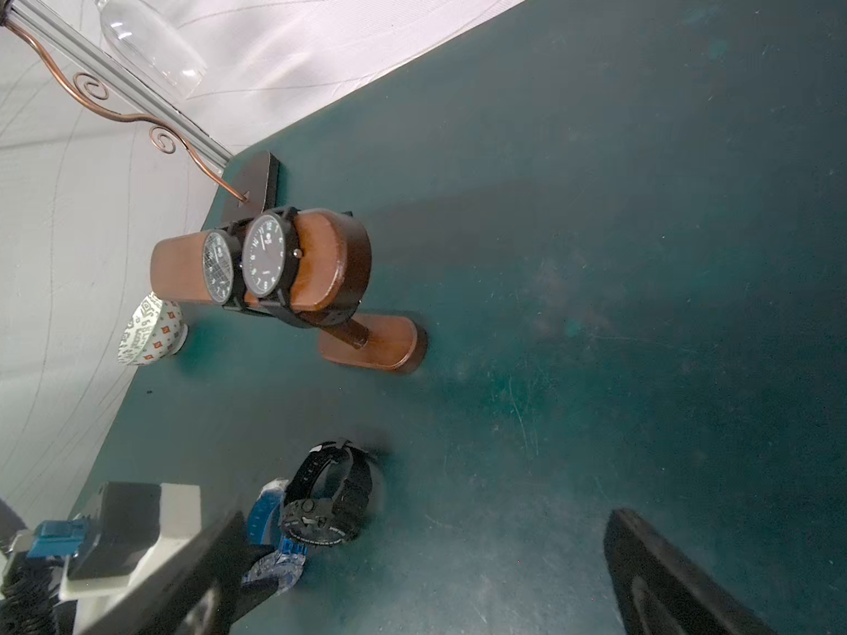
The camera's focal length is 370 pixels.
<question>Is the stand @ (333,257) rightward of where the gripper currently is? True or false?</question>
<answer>false</answer>
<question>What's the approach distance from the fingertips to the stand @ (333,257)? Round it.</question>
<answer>approximately 0.10 meters</answer>
